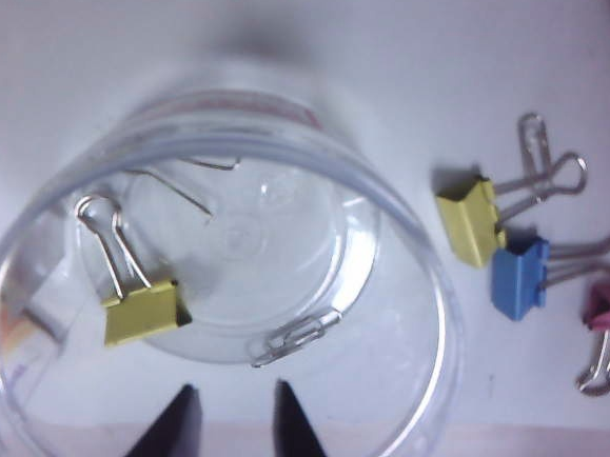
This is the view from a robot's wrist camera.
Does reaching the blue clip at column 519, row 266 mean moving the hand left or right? The blue clip at column 519, row 266? right.
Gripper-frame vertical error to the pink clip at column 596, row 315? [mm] It's 38 mm down in the gripper's frame.
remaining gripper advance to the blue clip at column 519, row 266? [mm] 62 mm more.
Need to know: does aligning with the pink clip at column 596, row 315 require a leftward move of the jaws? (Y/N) N
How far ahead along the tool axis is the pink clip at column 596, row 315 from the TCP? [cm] Approx. 6.7 cm.
